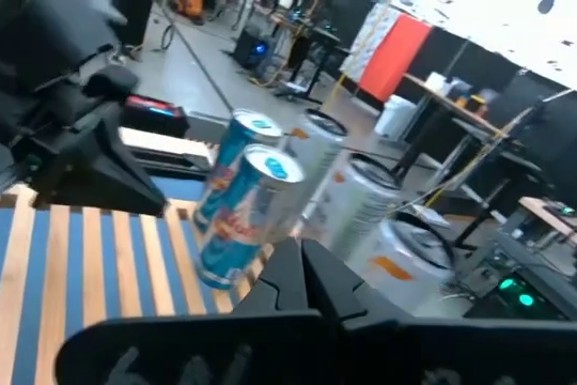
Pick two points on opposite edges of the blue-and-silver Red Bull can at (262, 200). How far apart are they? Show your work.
Physical size ≈ 14.0 cm
Edge pixels: (222, 288), (284, 153)
Size in pixels = sqrt((284 - 222)^2 + (288 - 153)^2) = 149 px
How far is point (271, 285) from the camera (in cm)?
7.2
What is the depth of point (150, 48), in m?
3.782
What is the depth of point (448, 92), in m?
4.043
